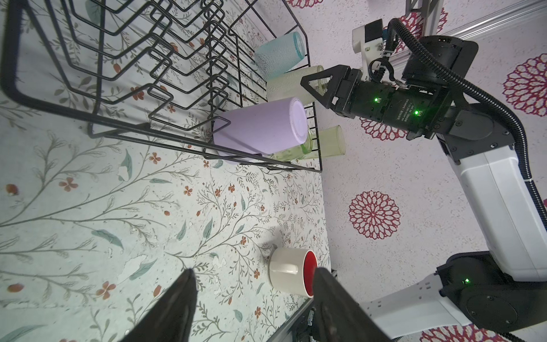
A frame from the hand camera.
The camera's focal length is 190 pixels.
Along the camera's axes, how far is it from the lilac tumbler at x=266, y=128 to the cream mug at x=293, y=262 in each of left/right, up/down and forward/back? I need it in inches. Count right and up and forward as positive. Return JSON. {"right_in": 2.3, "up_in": -8.8, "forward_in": 4.7}
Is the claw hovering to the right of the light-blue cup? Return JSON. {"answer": false}
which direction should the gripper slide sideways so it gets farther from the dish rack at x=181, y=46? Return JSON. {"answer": "right"}
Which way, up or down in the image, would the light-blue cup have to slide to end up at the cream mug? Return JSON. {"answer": "down"}
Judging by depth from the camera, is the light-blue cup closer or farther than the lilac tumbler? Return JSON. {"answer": "farther"}
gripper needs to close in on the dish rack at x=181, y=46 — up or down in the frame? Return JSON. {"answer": "up"}
